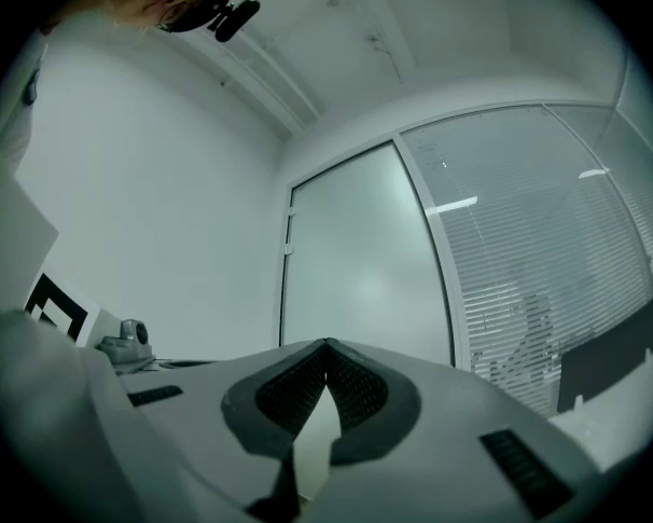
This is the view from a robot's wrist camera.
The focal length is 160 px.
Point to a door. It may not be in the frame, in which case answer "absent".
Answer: (362, 260)
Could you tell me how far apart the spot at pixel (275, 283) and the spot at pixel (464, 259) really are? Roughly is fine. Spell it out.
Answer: one hundred six centimetres
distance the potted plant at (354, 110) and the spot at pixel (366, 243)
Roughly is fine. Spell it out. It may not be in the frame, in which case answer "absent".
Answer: absent
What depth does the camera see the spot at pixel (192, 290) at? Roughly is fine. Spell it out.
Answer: seventy-eight centimetres
